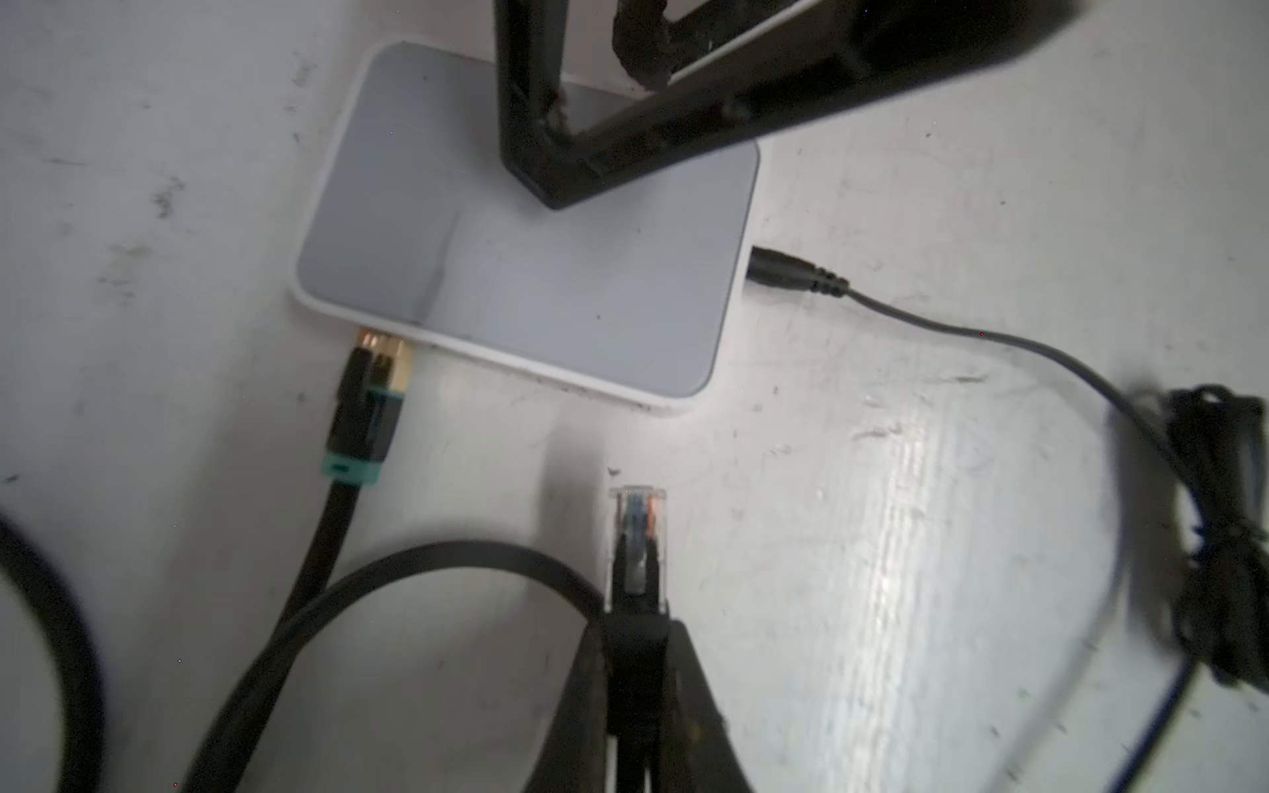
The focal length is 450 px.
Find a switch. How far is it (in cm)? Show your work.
Position in the image: (523, 275)
Edge pixels: (324, 163), (734, 282)
Size in pixels = sqrt((734 - 324)^2 + (282 - 163)^2) = 427 px
True size ≈ 10.1 cm
Distance = focal length * true size / size in pixels = 450 * 10.1 / 427 = 10.6 cm
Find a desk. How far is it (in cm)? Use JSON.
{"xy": [893, 481], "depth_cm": 11.7}
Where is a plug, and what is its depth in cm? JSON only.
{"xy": [638, 529], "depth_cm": 8.7}
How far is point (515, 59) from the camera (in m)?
0.073
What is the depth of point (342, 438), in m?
0.105
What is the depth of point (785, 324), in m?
0.123
